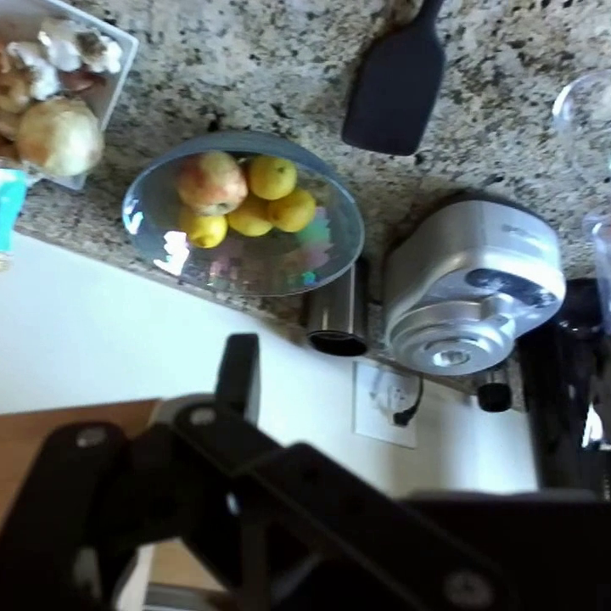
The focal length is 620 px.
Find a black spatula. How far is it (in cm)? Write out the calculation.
Position in the image: (396, 87)
Opposite edges: (363, 61), (439, 86)
Apparent size = √((439 - 363)² + (86 - 61)²) = 80 px
True size ≈ 8.8 cm
Distance = focal length · true size / apparent size = 620 · 8.8 / 80 = 68.2 cm
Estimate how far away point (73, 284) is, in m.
0.810
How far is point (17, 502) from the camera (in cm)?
9.2
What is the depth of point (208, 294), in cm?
91.4
